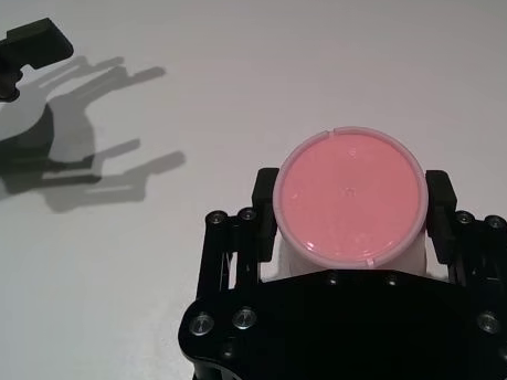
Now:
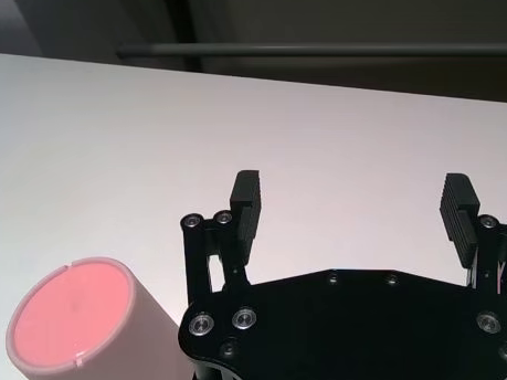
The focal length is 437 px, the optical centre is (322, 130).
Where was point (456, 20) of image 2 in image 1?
out of view
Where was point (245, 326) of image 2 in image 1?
on the gripper
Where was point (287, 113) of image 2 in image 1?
out of view
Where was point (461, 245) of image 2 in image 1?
on the gripper
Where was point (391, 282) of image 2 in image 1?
on the gripper
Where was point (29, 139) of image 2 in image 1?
out of view
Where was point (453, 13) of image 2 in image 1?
out of view
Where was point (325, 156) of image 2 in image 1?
out of view
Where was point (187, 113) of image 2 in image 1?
out of view
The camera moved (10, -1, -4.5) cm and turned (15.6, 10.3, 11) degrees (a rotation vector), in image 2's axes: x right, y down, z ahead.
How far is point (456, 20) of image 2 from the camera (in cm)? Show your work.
In image 1: out of view, so can't triangulate
Depth ≈ 88.2 cm
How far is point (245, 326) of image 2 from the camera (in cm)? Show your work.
In image 1: it moves with the camera, so can't triangulate
Depth ≈ 10.2 cm
